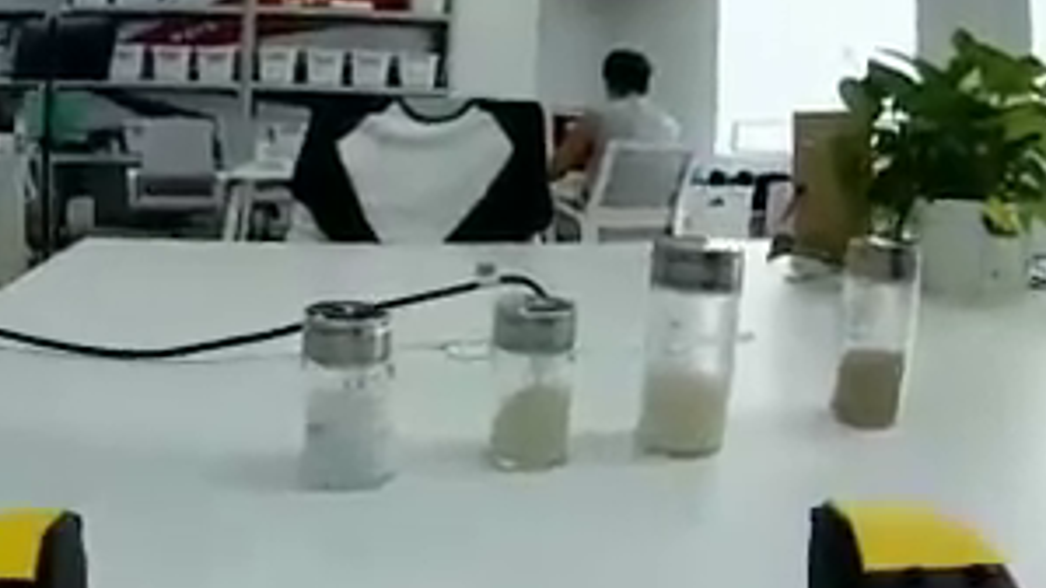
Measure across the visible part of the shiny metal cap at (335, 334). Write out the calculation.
True size: about 4.2 cm
Edge pixels: (302, 334), (390, 334)
Size in the image = 390 - 302 = 88 px
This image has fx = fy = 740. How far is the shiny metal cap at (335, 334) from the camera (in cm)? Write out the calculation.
Depth = focal length * true size / size in the image = 740 * 4.2 / 88 = 35.3 cm
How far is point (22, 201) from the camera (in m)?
3.644
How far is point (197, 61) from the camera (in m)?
4.888
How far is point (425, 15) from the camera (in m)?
5.119
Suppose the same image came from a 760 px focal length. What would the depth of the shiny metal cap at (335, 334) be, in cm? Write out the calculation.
Depth = focal length * true size / size in the image = 760 * 4.2 / 88 = 36.3 cm
